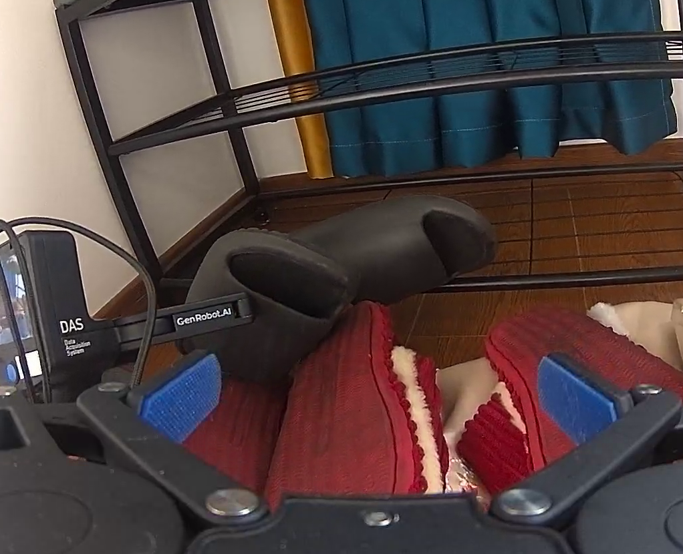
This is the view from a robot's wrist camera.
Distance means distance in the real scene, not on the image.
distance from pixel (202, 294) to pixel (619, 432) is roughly 34.6 centimetres
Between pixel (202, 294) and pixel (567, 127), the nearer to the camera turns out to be pixel (202, 294).
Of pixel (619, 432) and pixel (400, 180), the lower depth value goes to pixel (619, 432).
